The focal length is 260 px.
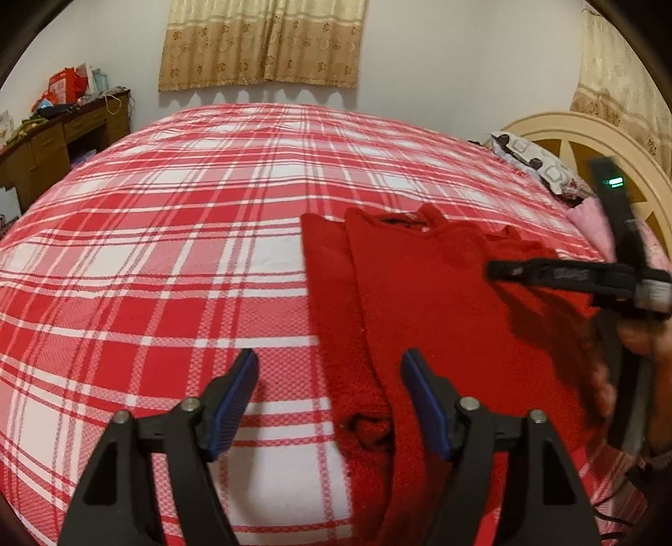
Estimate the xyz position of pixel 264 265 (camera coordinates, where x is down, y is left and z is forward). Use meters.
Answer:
(-0.015, 0.047, 0.187)

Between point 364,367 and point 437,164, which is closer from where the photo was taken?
point 364,367

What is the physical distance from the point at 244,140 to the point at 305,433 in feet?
1.595

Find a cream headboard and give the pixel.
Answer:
(588, 130)

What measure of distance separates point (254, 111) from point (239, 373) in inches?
34.80

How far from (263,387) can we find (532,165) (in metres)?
1.240

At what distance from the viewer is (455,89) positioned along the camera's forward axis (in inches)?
55.65

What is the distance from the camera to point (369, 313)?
0.146 m

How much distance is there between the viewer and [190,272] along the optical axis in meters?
0.170

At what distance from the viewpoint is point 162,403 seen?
104 mm

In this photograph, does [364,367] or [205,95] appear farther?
[205,95]

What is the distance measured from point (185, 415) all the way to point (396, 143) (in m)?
0.689

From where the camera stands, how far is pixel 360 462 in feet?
0.327

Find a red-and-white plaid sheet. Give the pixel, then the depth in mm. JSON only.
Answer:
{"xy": [168, 235], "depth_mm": 195}

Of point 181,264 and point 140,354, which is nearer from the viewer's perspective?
point 140,354

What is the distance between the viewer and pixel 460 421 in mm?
70

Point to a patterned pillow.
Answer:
(534, 162)

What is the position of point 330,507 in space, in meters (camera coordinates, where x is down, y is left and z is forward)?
(0.100, -0.001, 0.084)

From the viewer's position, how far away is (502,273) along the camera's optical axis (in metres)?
0.167

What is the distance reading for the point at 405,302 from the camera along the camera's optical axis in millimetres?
158
